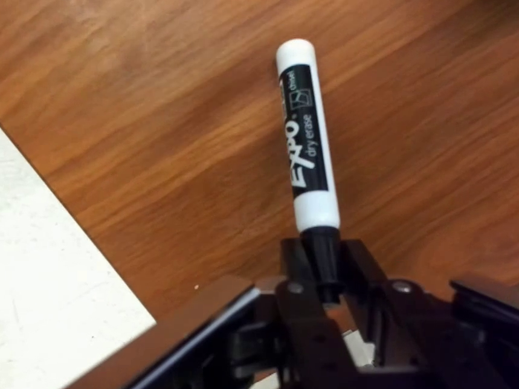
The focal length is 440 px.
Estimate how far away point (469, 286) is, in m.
0.12
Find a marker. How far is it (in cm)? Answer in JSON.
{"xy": [316, 213], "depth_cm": 16.8}
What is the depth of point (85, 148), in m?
0.23
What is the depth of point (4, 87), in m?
0.22
